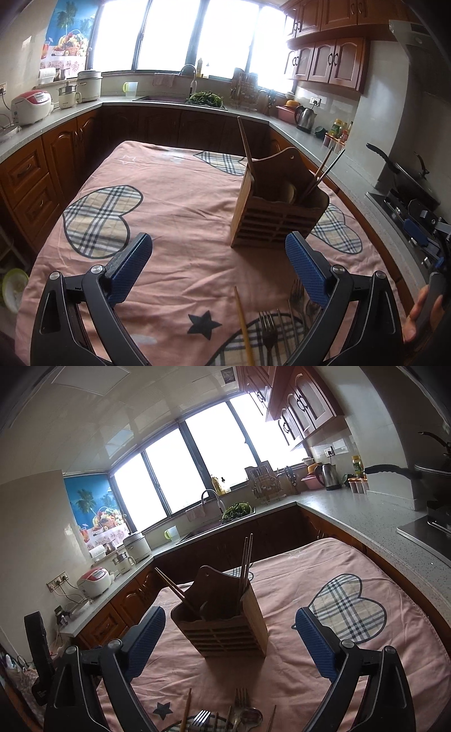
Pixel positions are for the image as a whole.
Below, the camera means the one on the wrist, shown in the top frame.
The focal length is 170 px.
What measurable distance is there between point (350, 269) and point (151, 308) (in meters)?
0.41

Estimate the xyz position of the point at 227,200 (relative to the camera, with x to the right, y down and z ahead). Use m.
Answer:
(0.024, 0.038, 0.415)

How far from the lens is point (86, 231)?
0.25 m

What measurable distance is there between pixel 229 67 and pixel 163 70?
0.76m

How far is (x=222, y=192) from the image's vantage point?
0.44 m

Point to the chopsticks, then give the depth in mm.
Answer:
(246, 146), 265 mm

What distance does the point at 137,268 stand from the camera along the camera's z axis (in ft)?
0.29

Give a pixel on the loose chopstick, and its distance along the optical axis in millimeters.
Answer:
(244, 327), 179 millimeters

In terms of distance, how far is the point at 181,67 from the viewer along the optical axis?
1.65m

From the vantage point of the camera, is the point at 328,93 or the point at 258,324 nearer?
the point at 258,324

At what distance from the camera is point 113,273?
6.5 cm

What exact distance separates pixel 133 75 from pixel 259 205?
199.6 centimetres

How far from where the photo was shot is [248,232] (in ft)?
0.94

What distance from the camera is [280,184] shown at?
293 millimetres

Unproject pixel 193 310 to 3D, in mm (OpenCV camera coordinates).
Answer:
(-32, 172, 190)

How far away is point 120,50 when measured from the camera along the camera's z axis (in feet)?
4.58

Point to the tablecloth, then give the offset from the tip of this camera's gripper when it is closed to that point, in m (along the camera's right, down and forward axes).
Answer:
[181,197], offset (-0.083, -0.006, 0.264)

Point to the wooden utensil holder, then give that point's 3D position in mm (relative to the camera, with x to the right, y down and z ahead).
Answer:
[277,214], at (97, 47, 263)

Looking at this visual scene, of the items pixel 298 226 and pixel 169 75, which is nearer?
pixel 298 226

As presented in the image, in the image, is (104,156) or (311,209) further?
(104,156)

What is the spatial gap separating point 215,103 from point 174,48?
986mm
